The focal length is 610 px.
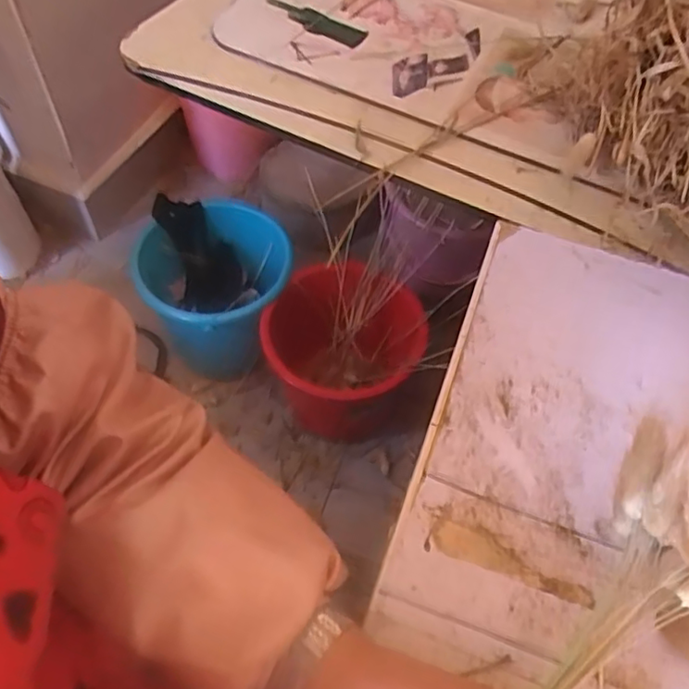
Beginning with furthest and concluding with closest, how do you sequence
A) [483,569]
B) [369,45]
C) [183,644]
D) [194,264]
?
[194,264]
[369,45]
[483,569]
[183,644]

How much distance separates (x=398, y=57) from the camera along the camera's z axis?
0.665 m

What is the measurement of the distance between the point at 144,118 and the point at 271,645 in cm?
105.6

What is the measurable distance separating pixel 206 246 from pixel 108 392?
2.288 feet

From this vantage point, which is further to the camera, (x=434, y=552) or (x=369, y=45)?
(x=369, y=45)

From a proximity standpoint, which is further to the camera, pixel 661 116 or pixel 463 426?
pixel 661 116

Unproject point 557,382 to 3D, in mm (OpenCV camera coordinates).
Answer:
(142, 25, 409)

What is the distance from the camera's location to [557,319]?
441mm

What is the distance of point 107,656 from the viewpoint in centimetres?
29.7

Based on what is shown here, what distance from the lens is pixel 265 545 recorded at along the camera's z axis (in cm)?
28.2

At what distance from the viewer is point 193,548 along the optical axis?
0.276 meters

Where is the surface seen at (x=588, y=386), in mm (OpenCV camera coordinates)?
(162, 28, 409)

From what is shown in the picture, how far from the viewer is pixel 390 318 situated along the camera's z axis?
849mm

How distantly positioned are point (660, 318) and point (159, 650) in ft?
1.273

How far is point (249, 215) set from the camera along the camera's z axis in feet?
2.897

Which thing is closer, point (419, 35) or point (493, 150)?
point (493, 150)

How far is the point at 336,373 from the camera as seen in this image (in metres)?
0.884

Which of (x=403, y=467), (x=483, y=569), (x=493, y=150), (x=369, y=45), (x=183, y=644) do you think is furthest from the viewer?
(x=403, y=467)

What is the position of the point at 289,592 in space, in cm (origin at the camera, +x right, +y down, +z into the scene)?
(-2.5, 11.1, 27.5)

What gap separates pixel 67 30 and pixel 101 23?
2.30 inches

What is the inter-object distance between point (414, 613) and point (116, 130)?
1061 mm

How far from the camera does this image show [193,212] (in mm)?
909

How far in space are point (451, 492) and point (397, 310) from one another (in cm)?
48.1
